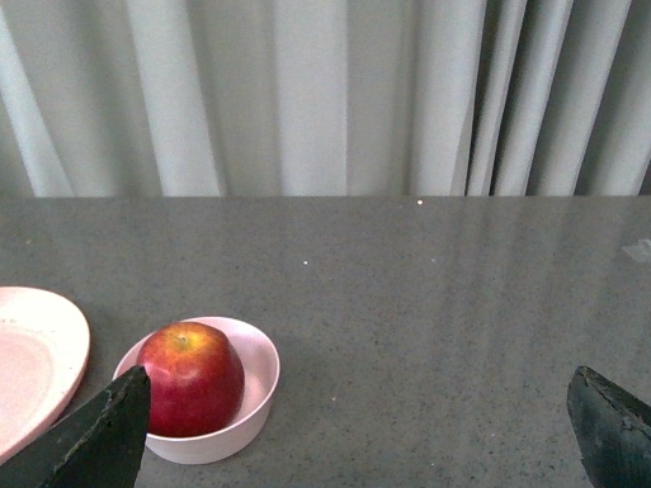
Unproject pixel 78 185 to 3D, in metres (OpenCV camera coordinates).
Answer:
(-0.357, -0.084, 0.725)

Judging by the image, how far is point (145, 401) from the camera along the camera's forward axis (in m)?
0.097

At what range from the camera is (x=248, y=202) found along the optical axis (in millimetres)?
720

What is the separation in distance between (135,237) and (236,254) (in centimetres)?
13.8

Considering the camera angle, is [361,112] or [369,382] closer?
[369,382]

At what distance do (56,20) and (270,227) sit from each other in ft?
1.162

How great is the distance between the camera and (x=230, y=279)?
543 millimetres

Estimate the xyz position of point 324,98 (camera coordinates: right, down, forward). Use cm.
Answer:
(-0.2, -18.4, 64.7)

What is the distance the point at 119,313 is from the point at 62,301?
0.053 metres

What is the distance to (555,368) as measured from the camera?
42.8cm

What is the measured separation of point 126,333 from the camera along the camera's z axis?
46.6 centimetres

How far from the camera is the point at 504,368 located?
428 mm

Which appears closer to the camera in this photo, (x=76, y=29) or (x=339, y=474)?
(x=339, y=474)

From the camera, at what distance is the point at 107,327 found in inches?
18.63

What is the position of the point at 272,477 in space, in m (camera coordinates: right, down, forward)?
(-0.037, 0.160, 0.338)

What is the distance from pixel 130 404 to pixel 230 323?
325mm

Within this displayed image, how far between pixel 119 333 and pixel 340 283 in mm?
225

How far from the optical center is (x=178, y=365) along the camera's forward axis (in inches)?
12.91

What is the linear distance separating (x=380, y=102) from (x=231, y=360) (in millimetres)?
420

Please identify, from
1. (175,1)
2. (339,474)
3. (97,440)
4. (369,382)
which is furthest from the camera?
(175,1)

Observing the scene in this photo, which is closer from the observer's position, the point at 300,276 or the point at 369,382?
the point at 369,382

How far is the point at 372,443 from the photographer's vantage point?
36.2 centimetres

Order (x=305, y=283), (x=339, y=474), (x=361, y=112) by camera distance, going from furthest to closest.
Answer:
1. (x=361, y=112)
2. (x=305, y=283)
3. (x=339, y=474)
